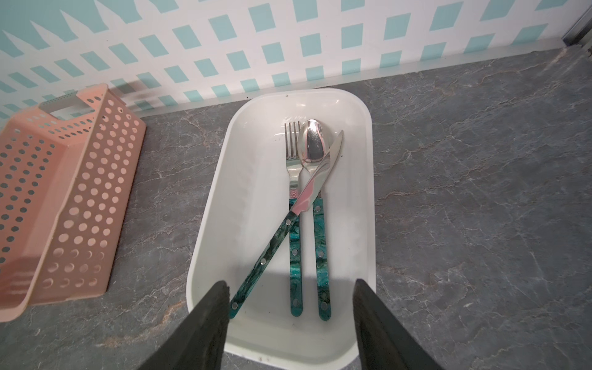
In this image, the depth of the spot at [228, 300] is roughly 0.087 meters.
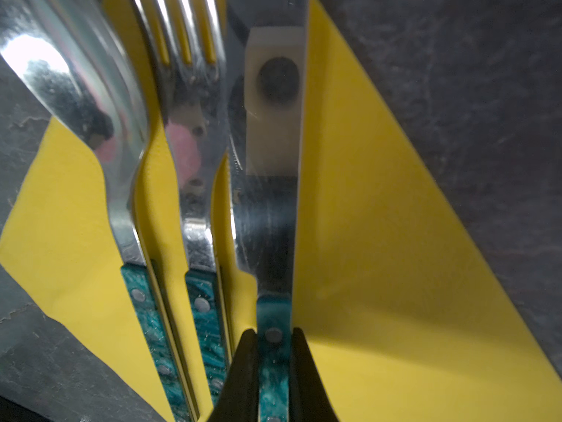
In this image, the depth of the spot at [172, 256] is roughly 0.099 meters.
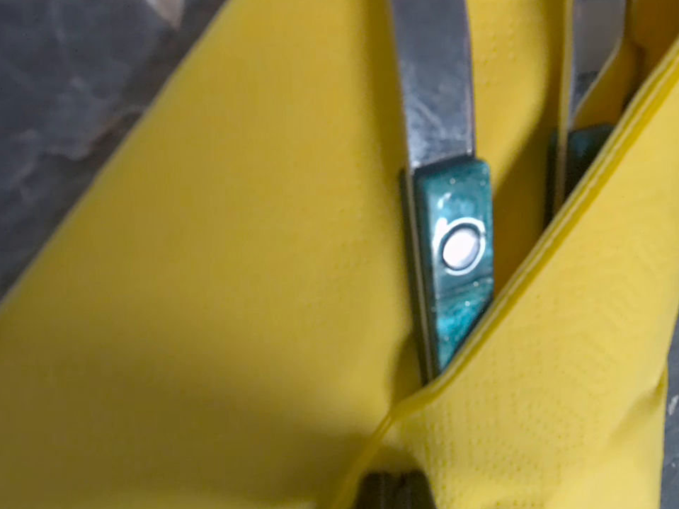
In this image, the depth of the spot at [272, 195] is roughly 0.068 meters.
